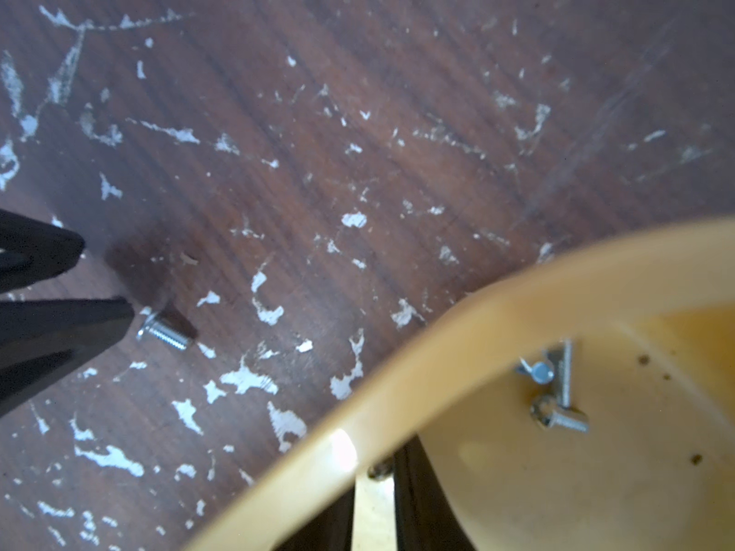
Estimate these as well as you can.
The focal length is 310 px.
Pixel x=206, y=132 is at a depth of 10cm.
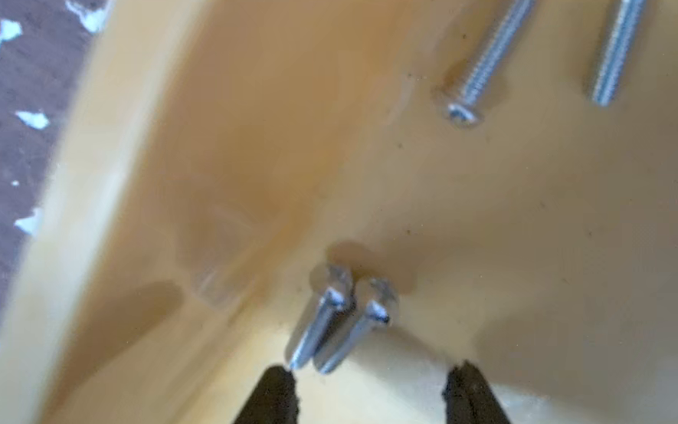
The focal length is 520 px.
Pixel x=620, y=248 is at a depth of 9cm.
